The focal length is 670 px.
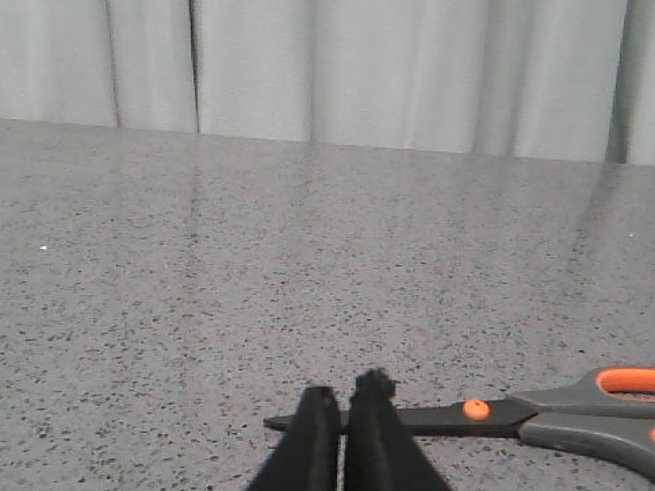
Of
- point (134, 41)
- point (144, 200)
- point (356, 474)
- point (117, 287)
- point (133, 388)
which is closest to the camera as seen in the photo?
point (356, 474)

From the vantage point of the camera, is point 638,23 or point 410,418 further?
point 638,23

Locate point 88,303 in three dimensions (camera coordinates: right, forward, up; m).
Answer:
(-0.115, 0.327, -0.028)

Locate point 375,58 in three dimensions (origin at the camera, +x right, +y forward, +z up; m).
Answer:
(0.045, 0.625, 0.175)

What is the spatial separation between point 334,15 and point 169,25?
15.0 centimetres

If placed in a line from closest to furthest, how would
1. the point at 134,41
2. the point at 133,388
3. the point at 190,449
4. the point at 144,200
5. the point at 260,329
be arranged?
the point at 190,449
the point at 133,388
the point at 260,329
the point at 144,200
the point at 134,41

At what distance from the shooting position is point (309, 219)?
1.482ft

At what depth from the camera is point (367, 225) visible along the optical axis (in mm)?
450

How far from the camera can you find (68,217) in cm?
42.5

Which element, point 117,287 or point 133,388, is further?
point 117,287

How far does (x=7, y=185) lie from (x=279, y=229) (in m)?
0.19

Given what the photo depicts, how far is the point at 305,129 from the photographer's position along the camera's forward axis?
63.6cm

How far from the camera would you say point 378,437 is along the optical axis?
0.305ft

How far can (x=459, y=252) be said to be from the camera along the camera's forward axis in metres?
0.42

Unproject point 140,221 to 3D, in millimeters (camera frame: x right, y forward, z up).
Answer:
(-118, 427, 15)

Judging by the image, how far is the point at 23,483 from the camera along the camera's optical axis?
0.717 feet

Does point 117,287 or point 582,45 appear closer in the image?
point 117,287

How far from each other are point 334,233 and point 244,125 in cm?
23.4

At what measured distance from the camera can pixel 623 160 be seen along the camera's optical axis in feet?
2.20

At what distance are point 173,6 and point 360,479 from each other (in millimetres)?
561

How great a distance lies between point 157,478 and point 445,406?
111 millimetres

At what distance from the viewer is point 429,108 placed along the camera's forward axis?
2.043 ft

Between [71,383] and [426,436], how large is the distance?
141 millimetres
